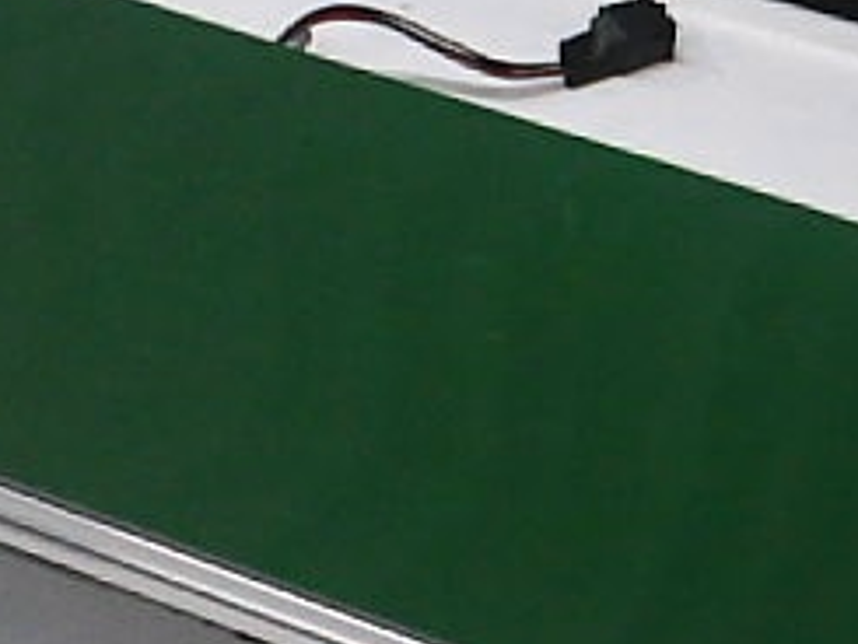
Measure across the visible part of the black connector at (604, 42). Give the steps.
Actual size ≈ 3.8 cm
Edges: (563, 55), (673, 21)
Apparent size = √((673 − 563)² + (55 − 21)²) = 115 px
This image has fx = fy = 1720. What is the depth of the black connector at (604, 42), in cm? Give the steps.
Depth = focal length × actual size ÷ apparent size = 1720 × 3.8 ÷ 115 = 56.8 cm
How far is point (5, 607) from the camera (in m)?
0.411
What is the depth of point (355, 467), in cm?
35.4
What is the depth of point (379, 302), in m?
0.385
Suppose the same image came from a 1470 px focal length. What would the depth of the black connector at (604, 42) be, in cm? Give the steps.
Depth = focal length × actual size ÷ apparent size = 1470 × 3.8 ÷ 115 = 48.6 cm
